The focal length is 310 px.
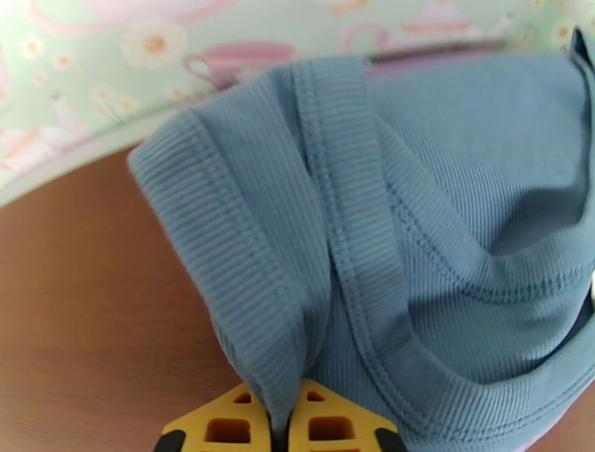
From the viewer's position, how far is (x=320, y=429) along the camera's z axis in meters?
0.066

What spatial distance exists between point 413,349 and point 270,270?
0.203 ft

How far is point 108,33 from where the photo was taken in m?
0.116

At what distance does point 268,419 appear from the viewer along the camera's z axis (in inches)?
2.55

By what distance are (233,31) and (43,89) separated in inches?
4.85

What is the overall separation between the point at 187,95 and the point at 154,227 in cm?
9.1

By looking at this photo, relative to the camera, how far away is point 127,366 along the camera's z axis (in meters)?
0.131

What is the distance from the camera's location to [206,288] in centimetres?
6.4

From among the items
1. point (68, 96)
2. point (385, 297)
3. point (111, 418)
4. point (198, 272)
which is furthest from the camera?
point (68, 96)

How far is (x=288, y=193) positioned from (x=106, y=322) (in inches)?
4.87

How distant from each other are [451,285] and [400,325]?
0.027 metres

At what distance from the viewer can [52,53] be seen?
11.0cm

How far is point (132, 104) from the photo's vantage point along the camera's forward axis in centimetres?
17.3

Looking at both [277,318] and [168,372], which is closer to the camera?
[277,318]

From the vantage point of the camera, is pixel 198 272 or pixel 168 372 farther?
pixel 168 372

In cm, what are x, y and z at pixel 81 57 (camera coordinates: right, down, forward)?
(-11.3, -9.9, 12.3)

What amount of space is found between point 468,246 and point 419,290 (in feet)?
0.087

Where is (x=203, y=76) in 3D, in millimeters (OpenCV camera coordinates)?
(-49, -96, 168)

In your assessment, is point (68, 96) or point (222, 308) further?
point (68, 96)

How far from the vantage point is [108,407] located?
0.415 ft

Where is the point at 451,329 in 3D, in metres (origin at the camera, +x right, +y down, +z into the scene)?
(0.063, 0.035, 0.101)

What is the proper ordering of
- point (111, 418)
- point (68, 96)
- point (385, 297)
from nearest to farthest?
point (385, 297) → point (111, 418) → point (68, 96)

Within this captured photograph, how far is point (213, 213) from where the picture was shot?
6.5cm
